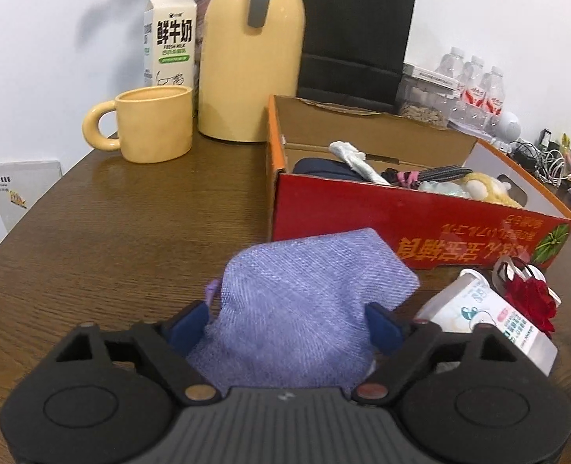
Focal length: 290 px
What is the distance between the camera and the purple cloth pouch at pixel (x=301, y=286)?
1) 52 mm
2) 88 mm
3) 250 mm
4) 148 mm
4
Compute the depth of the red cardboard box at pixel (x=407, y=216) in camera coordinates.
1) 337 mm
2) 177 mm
2
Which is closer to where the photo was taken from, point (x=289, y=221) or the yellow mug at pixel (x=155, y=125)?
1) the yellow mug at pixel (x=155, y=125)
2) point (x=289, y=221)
2
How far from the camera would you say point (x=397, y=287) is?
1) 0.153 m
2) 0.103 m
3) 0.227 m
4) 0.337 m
1
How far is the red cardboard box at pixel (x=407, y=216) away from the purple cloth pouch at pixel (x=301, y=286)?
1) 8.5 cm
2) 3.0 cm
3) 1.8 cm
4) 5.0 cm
1
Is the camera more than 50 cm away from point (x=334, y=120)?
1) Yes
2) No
2
